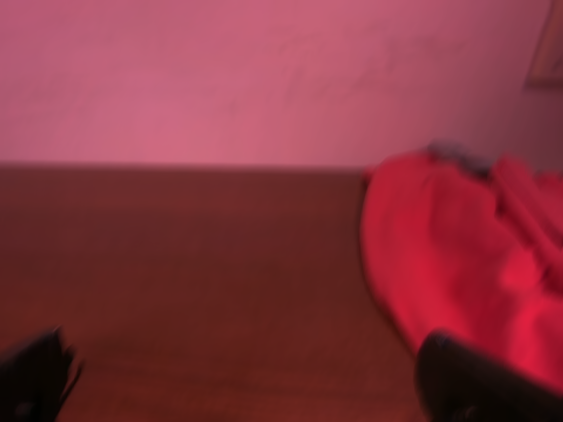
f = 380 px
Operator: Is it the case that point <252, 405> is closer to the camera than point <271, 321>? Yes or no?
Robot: Yes
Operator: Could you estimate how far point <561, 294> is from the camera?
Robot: 30.3 cm
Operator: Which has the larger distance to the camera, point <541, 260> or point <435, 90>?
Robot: Point <435, 90>
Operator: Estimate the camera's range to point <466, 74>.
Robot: 56.2 cm
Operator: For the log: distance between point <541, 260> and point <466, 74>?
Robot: 33.5 cm
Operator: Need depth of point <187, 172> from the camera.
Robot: 60.8 cm
